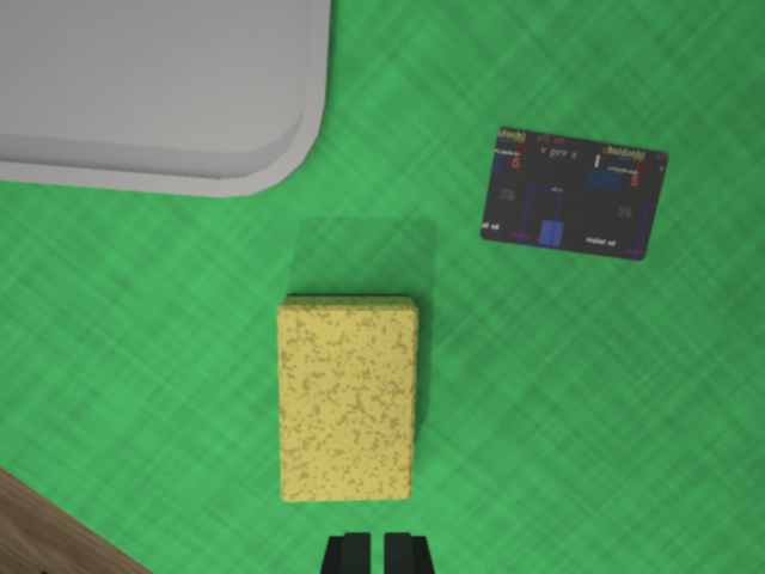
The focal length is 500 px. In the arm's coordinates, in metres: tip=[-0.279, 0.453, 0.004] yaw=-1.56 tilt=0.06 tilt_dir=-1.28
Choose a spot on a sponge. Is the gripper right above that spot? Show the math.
Sponge: at (347, 396)
Where the gripper would land: (365, 404)
Gap right in the picture ≈ -0.008 m
Gap up in the picture ≈ 0.004 m
Picture right, in the arm's axes = (cos(yaw), sin(yaw)) = (cos(-1.56), sin(-1.56)) = (0.011, -1.000)
Picture up, in the arm's axes = (-sin(yaw), cos(yaw)) = (1.000, 0.011)
Move = gap right · picture right + gap up · picture up = -0.008 · (0.011, -1.000) + 0.004 · (1.000, 0.011) = (0.004, 0.008) m
New position = tip + move = (-0.279, 0.453) + (0.004, 0.008) = (-0.275, 0.461) m
Distance to move = √(0.004² + 0.008²) = 0.009 m
Lined up (within 0.02 m)? 0.009 < 0.02, so yes
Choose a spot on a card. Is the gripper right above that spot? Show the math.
Card: at (573, 194)
Where the gripper would land: (365, 404)
Gap right in the picture ≈ 0.103 m
Gap up in the picture ≈ 0.094 m
Picture right, in the arm's axes = (cos(yaw), sin(yaw)) = (cos(-1.56), sin(-1.56)) = (0.011, -1.000)
Picture up, in the arm's axes = (-sin(yaw), cos(yaw)) = (1.000, 0.011)
Move = gap right · picture right + gap up · picture up = 0.103 · (0.011, -1.000) + 0.094 · (1.000, 0.011) = (0.095, -0.102) m
New position = tip + move = (-0.279, 0.453) + (0.095, -0.102) = (-0.184, 0.351) m
Distance to move = √(0.095² + (-0.102)²) = 0.139 m
Lined up (within 0.02 m)? 0.139 ≥ 0.02, so no
